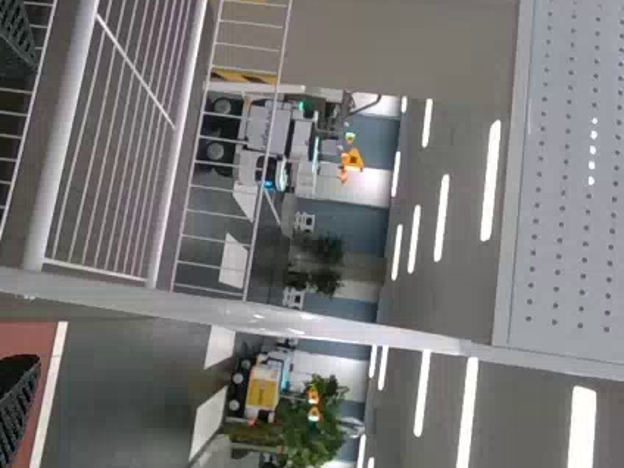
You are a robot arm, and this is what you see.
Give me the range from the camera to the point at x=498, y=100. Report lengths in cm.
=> about 240.8 centimeters
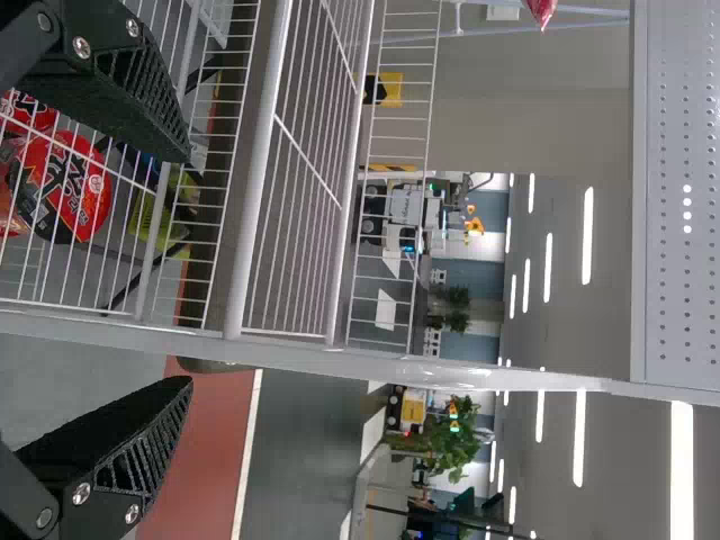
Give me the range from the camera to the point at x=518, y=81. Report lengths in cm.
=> about 162.4 centimeters
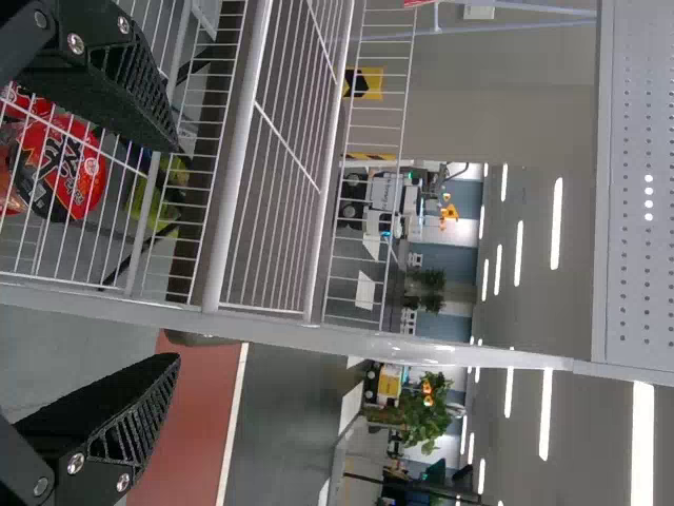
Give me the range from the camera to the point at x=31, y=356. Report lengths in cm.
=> about 126.3 centimeters
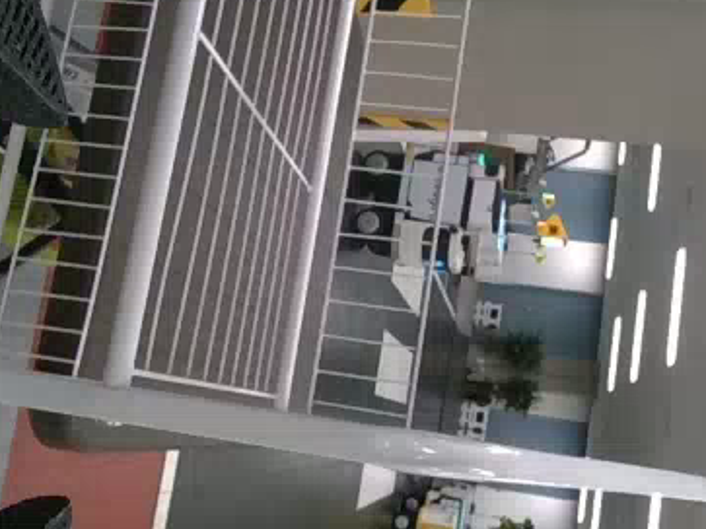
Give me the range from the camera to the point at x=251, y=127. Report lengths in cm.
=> about 47.4 centimeters
